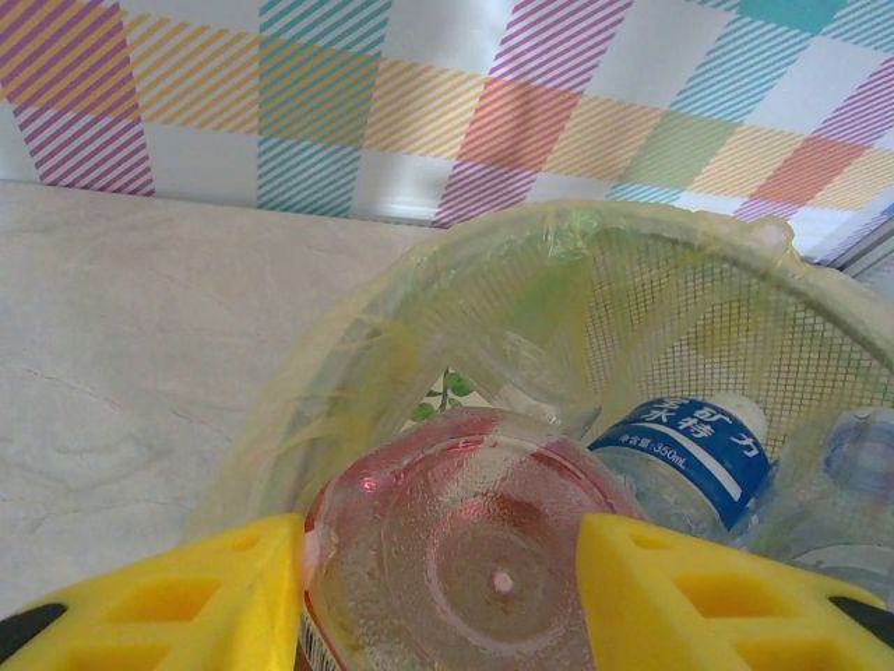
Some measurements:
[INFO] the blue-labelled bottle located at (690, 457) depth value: 7.7 inches
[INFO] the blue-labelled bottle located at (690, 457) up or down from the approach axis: Down
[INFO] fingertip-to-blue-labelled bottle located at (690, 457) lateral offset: Right by 3.5 inches
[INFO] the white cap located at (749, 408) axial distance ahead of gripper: 5.3 inches
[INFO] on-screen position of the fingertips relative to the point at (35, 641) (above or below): Above
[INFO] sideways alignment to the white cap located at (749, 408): Right by 5.4 inches
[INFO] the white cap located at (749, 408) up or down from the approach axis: Down
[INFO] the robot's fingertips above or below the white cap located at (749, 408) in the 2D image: Below
